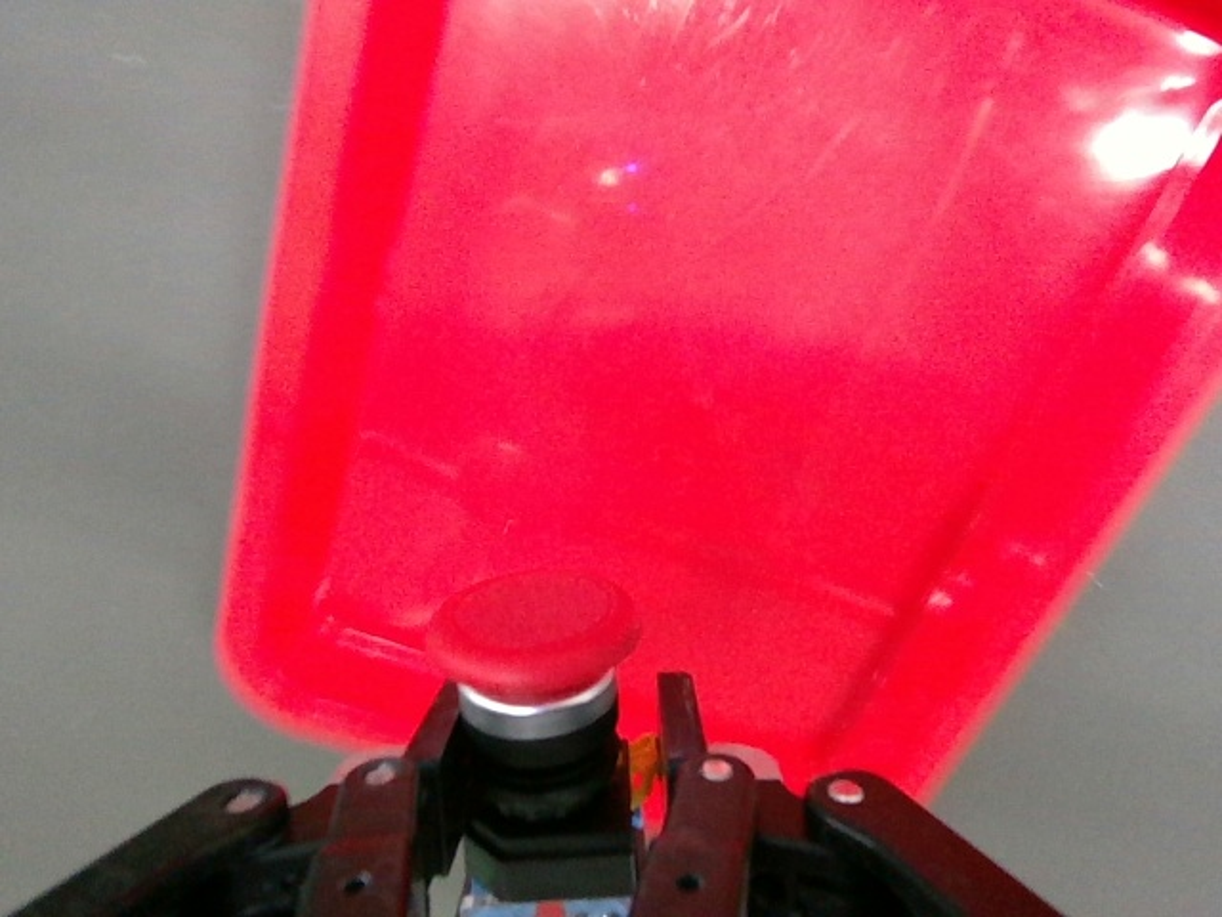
Query: What's the actual width across the red button in metres?
Result: Just about 0.036 m.
Query: Guess how far the red button is from the lens. Use metres.
Result: The camera is 0.122 m from the red button.
